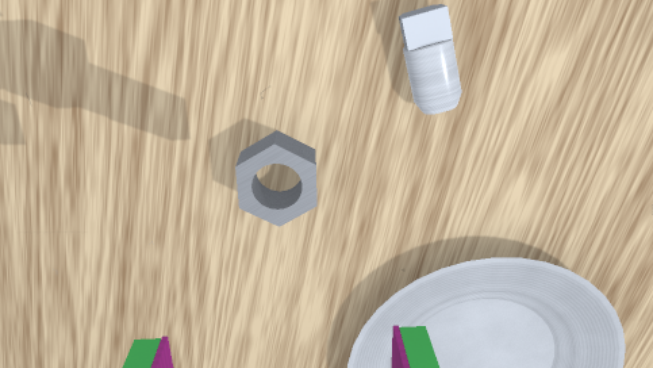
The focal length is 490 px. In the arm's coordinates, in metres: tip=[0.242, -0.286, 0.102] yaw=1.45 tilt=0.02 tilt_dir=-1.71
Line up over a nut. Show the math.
Nut: pixel (271, 199)
Where the gripper would land: (292, 206)
Offset right in the picture ≈ -0.011 m
Offset up in the picture ≈ 0.000 m
Picture right, in the arm's axes = (cos(yaw), sin(yaw)) = (cos(1.45), sin(1.45)) = (0.121, 0.993)
Picture up, in the arm's axes = (-sin(yaw), cos(yaw)) = (-0.993, 0.121)
Move = offset right × picture right + offset up × picture up = -0.011 × (0.121, 0.993) + 0.000 × (-0.993, 0.121) = (-0.001, -0.011) m
New position = tip + move = (0.242, -0.286) + (-0.001, -0.011) = (0.241, -0.297) m
Distance to move = √((-0.001)² + (-0.011)²) = 0.011 m
Lined up before the move (within 0.02 m)? 0.011 < 0.02, so yes
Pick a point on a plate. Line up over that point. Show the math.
Plate: pixel (498, 341)
Where the gripper would land: (292, 206)
Offset right in the picture ≈ 0.119 m
Offset up in the picture ≈ -0.104 m
Picture right, in the arm's axes = (cos(yaw), sin(yaw)) = (cos(1.45), sin(1.45)) = (0.121, 0.993)
Picture up, in the arm's axes = (-sin(yaw), cos(yaw)) = (-0.993, 0.121)
Move = offset right × picture right + offset up × picture up = 0.119 × (0.121, 0.993) + (-0.104) × (-0.993, 0.121) = (0.118, 0.106) m
New position = tip + move = (0.242, -0.286) + (0.118, 0.106) = (0.360, -0.180) m
Distance to move = √(0.118² + 0.106²) = 0.159 m
Lined up before the move (within 0.02 m)? 0.159 ≥ 0.02, so no
